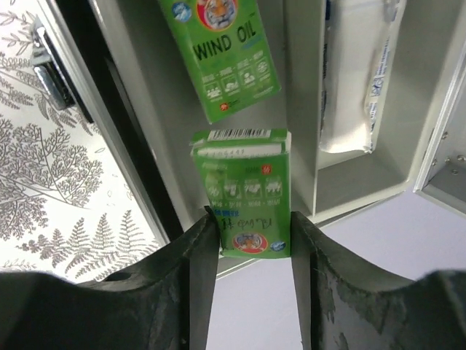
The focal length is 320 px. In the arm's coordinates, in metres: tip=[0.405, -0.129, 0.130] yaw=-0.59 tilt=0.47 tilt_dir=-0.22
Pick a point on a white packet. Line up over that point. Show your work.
White packet: pixel (349, 73)
Going straight down, the gripper lands at: (253, 217)
Offset right in the picture ≈ 0.059 m
Offset up in the picture ≈ 0.053 m
Picture right, in the arm's axes = (cos(yaw), sin(yaw)) = (cos(-0.59), sin(-0.59)) = (0.831, -0.556)
Picture up, in the arm's axes = (-sin(yaw), cos(yaw)) = (0.556, 0.831)
Move = offset right · picture right + offset up · picture up = 0.059 · (0.831, -0.556) + 0.053 · (0.556, 0.831) = (0.078, 0.011) m
Target = tip + move = (0.405, -0.129) + (0.078, 0.011) = (0.483, -0.118) m
Distance to move = √(0.078² + 0.011²) = 0.079 m
Already lined up (within 0.02 m)? 0.079 ≥ 0.02, so no
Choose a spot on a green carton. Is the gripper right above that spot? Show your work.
Green carton: pixel (246, 182)
Going straight down, the gripper lands at: (253, 217)
Offset right in the picture ≈ -0.006 m
Offset up in the picture ≈ 0.033 m
Picture right, in the arm's axes = (cos(yaw), sin(yaw)) = (cos(-0.59), sin(-0.59)) = (0.831, -0.556)
Picture up, in the arm's axes = (-sin(yaw), cos(yaw)) = (0.556, 0.831)
Move = offset right · picture right + offset up · picture up = -0.006 · (0.831, -0.556) + 0.033 · (0.556, 0.831) = (0.013, 0.031) m
Target = tip + move = (0.405, -0.129) + (0.013, 0.031) = (0.418, -0.098) m
Distance to move = √(0.013² + 0.031²) = 0.034 m
Lined up (within 0.02 m)? 0.034 ≥ 0.02, so no
